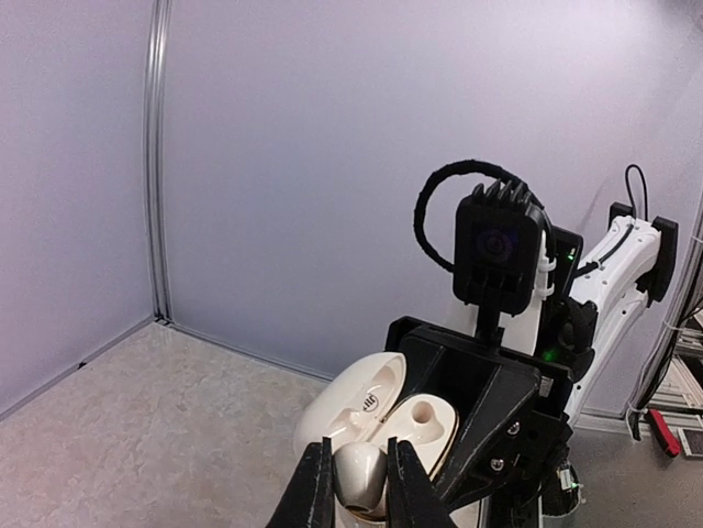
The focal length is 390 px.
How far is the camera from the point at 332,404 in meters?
0.112

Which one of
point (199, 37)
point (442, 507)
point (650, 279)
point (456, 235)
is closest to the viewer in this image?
point (442, 507)

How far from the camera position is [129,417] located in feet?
1.656

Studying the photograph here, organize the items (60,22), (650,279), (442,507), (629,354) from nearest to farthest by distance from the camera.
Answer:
(442,507), (650,279), (60,22), (629,354)

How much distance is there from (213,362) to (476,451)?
0.638 meters

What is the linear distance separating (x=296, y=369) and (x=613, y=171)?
2.162ft

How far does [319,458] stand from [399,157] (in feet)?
1.784

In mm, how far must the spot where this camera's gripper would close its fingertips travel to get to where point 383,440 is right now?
23

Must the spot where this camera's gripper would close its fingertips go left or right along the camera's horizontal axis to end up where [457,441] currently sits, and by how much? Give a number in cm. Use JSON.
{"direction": "right", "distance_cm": 3.6}

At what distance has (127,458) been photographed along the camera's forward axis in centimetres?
43.2

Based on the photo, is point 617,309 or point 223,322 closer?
point 617,309

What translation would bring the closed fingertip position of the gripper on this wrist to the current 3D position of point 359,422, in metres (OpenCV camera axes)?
(0.001, -0.001, 0.021)

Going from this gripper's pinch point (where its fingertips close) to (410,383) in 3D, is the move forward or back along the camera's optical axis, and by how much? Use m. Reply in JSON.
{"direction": "forward", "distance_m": 0.060}

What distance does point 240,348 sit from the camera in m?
0.804

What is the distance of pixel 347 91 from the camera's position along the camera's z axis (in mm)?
570

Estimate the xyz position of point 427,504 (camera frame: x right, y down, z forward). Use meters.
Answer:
(0.014, 0.045, 0.063)

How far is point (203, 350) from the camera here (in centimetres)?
70.4

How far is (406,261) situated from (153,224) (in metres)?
0.536

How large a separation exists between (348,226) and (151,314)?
525mm

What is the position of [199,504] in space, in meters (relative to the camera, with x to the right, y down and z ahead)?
(-0.190, 0.297, 0.393)

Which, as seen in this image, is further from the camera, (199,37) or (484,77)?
(199,37)

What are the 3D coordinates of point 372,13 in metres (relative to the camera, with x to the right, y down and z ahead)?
(0.032, -0.388, 0.517)

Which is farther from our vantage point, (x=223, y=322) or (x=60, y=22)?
(x=223, y=322)

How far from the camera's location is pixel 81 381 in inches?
21.76

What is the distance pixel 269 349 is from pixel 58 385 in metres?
0.430

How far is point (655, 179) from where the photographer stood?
45.7 centimetres

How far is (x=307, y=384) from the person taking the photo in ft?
2.127
